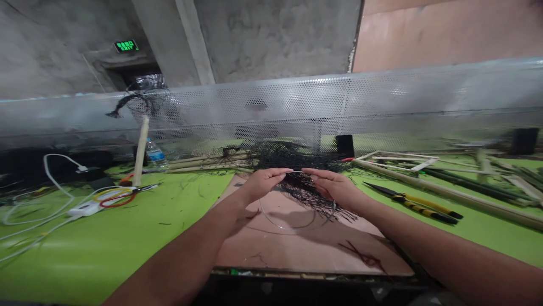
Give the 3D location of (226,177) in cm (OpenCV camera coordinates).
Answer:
(-19.6, 14.0, 59.4)

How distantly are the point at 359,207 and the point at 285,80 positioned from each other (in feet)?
7.842

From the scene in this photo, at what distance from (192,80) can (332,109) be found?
1.979m

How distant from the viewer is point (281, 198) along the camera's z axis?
431 mm

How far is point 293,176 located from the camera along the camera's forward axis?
55.4cm

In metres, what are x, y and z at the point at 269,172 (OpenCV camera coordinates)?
(-0.002, 0.060, 0.315)

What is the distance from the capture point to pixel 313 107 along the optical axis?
1.802 m

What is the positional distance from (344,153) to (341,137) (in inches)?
4.44

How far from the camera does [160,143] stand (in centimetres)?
124.4

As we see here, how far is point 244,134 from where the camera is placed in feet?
5.223

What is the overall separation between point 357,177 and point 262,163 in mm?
405

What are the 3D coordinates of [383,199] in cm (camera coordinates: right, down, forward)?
(34.4, 18.5, 40.3)

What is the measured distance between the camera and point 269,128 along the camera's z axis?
1624 mm

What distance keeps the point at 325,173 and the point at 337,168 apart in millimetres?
297

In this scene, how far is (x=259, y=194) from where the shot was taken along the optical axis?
0.283 m

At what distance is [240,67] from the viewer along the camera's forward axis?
1.979 meters

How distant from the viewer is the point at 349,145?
2.272 feet

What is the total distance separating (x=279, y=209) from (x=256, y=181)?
164 mm
